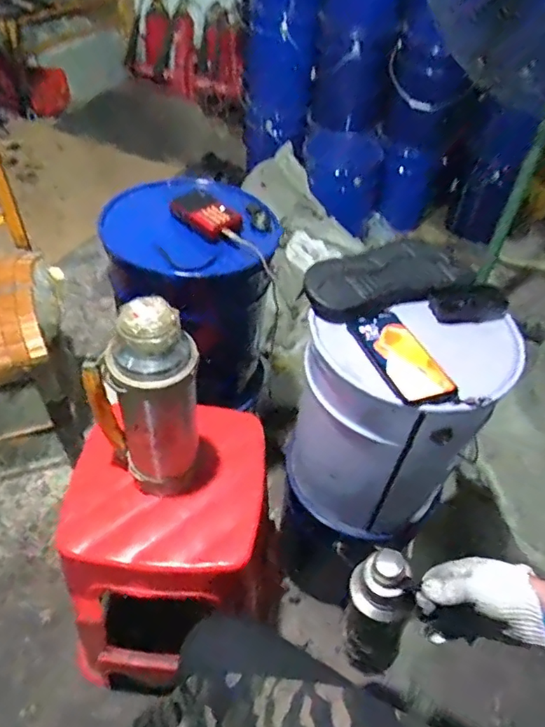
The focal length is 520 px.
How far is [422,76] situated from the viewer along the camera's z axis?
180.5 centimetres

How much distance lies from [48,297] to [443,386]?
0.769m

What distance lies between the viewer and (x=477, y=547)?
1.321 m

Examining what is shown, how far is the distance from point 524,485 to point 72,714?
1.152 meters

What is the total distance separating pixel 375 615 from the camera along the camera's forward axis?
63.6cm

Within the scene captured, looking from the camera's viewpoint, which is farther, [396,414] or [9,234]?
[9,234]

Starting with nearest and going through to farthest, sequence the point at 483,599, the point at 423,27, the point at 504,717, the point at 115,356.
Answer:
1. the point at 483,599
2. the point at 115,356
3. the point at 504,717
4. the point at 423,27

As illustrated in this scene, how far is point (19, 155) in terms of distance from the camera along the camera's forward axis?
2408mm

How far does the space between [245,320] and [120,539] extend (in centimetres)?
50.4

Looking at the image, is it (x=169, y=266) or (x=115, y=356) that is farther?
(x=169, y=266)

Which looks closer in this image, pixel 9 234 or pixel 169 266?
pixel 169 266

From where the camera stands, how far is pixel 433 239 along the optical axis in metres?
2.322

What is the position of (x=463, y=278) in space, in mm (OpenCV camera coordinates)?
(283, -126, 775)

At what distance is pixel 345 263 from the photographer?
74.5cm

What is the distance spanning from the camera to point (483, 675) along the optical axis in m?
1.094

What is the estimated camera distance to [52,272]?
115.6cm

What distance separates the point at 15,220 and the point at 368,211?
4.686ft

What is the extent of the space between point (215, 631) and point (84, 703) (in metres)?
0.535

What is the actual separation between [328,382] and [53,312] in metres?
0.620

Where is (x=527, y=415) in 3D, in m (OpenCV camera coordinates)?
(0.718, 0.147, 1.473)

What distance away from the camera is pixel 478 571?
22.19 inches

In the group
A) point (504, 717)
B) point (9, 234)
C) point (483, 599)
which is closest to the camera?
point (483, 599)

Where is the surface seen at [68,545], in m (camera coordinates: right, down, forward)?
(-0.289, 0.258, 0.739)
